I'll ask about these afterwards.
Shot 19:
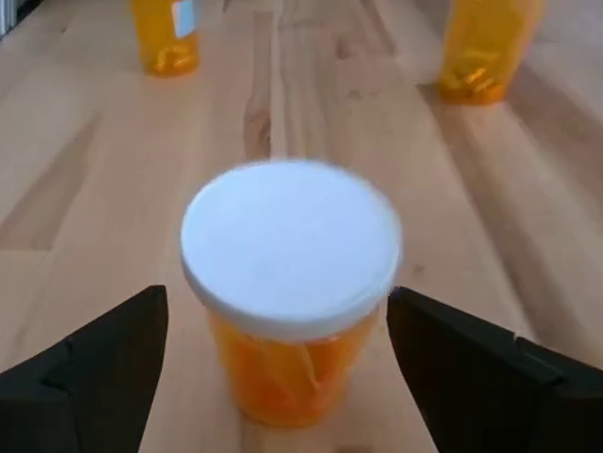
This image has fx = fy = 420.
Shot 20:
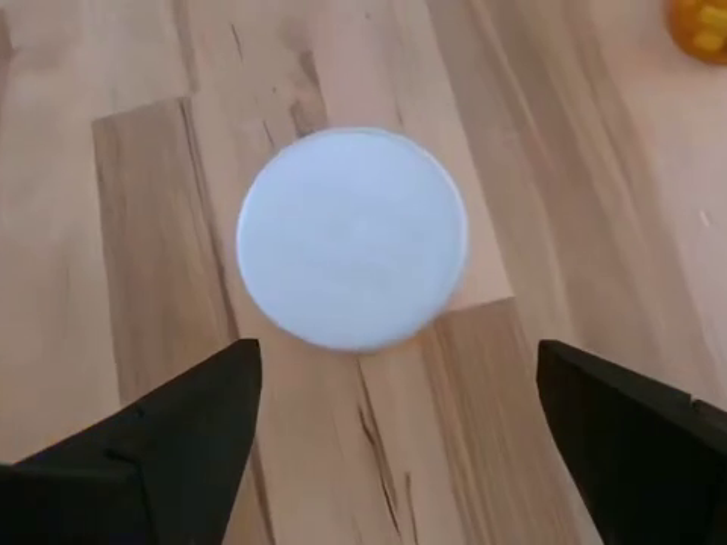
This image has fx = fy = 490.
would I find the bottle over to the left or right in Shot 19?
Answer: Right
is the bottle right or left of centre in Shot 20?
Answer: Right
